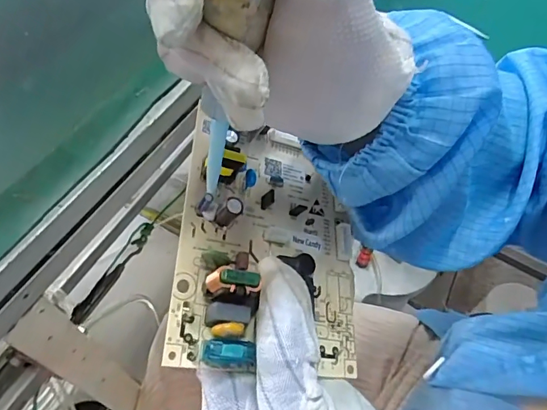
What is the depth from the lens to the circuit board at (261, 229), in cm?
23.2
